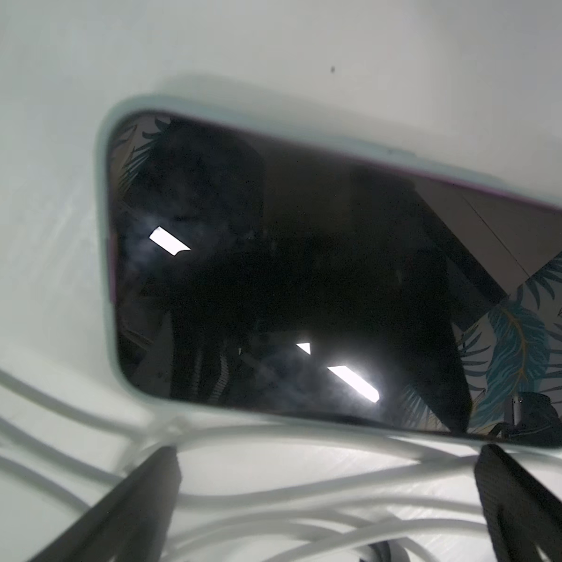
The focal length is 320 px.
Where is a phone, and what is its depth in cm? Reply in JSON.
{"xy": [337, 279], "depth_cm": 8.3}
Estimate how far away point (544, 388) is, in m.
0.101
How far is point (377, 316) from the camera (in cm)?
8.7
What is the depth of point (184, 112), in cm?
6.9
